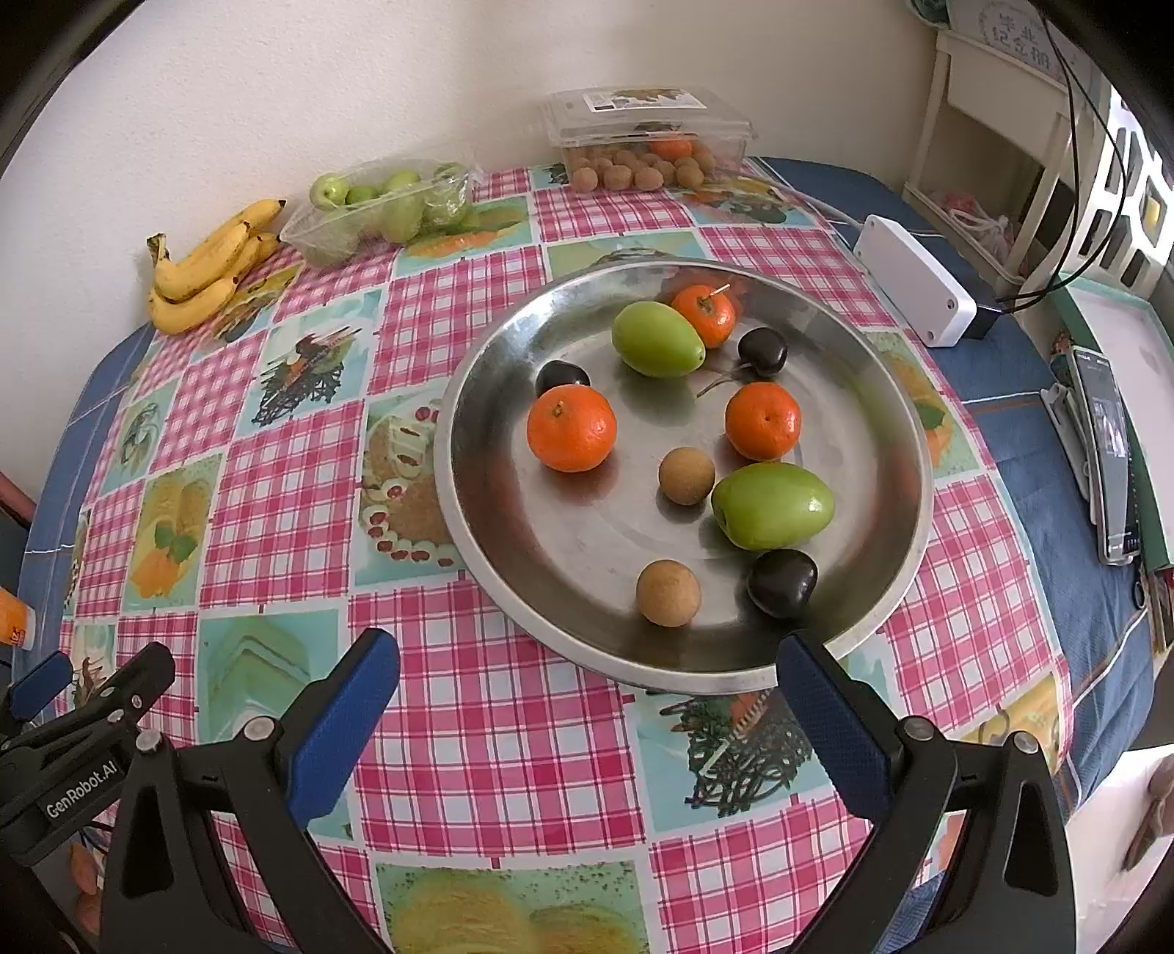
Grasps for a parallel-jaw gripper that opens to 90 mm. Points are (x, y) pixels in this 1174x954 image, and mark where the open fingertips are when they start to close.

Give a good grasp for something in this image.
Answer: [[612, 578], [721, 619]]

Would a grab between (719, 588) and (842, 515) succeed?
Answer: Yes

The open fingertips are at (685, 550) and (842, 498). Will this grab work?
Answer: Yes

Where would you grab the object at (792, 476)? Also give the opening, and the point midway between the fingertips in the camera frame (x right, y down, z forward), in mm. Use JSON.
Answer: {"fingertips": [[707, 560], [839, 522]], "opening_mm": 68, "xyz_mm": [84, 16, 183]}

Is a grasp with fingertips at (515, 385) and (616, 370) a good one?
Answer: No

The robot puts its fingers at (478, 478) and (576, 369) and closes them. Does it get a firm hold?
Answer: No

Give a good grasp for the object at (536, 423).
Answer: [[509, 457], [639, 434]]

